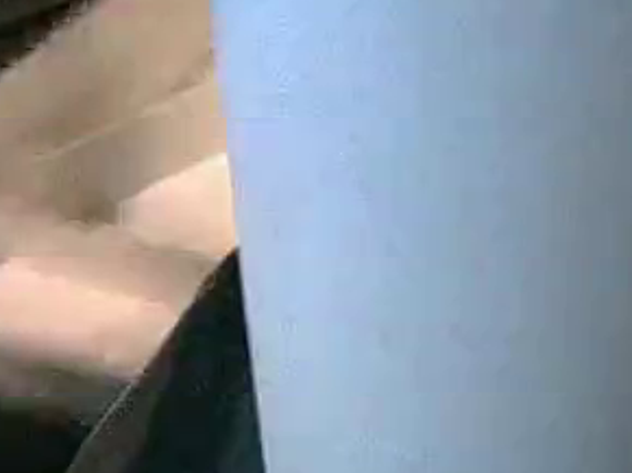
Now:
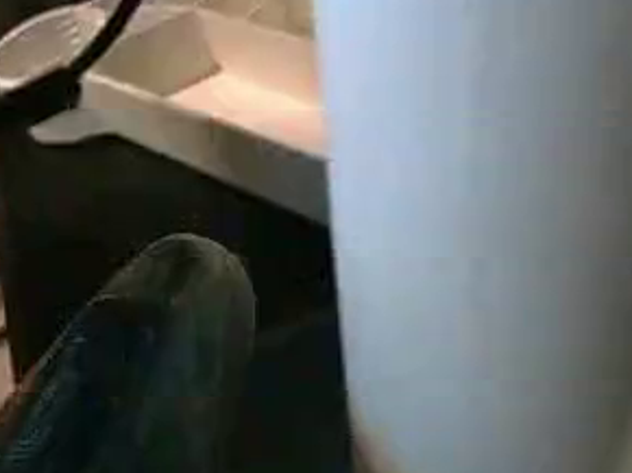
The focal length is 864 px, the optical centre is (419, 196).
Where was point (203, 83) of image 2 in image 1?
out of view
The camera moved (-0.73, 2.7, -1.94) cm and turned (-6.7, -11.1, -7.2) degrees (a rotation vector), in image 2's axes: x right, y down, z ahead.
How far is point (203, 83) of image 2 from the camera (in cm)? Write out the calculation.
Same point in image 1: out of view, so can't triangulate
Depth by eye ≈ 37.8 cm
